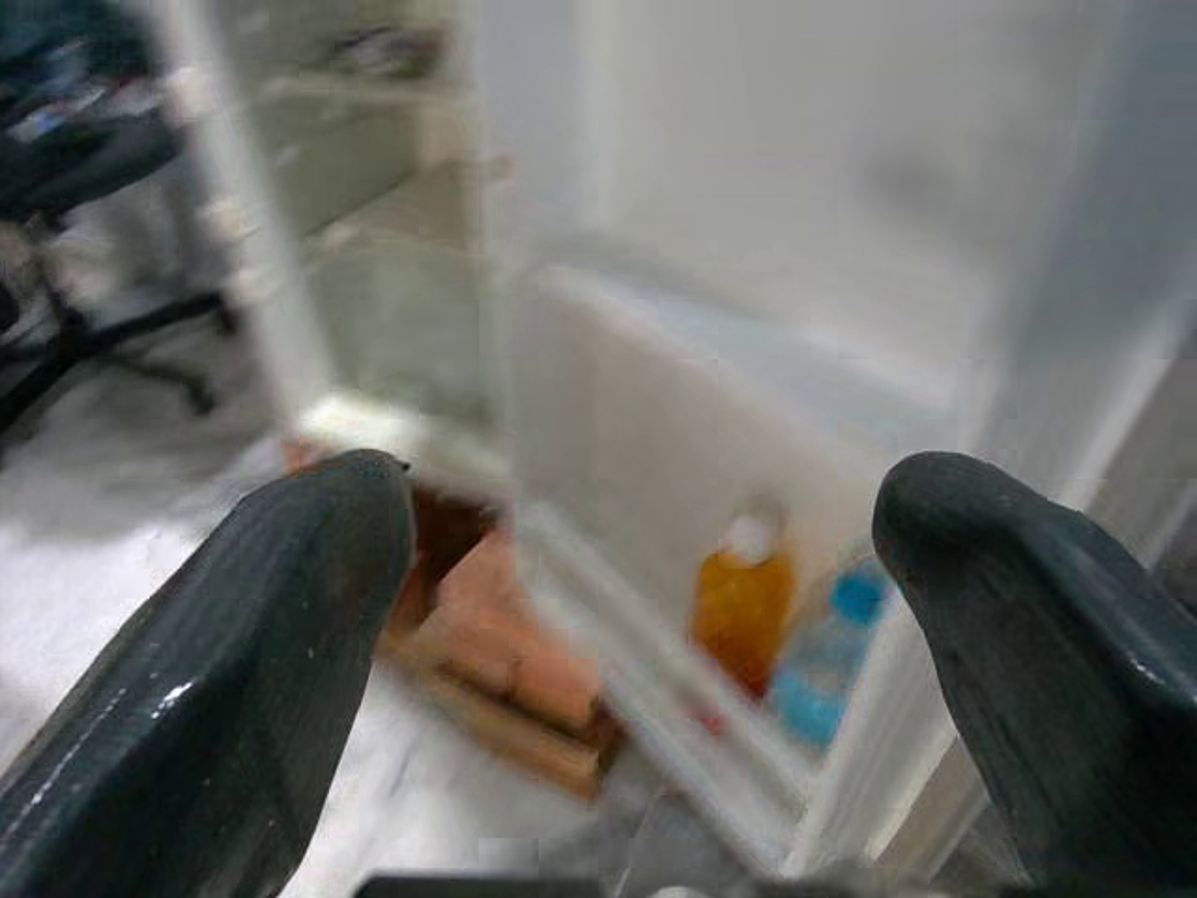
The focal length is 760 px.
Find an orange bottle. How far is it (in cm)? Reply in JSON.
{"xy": [745, 603], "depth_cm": 51.5}
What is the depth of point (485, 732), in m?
0.89
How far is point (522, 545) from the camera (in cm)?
69.9
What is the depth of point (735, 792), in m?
0.54
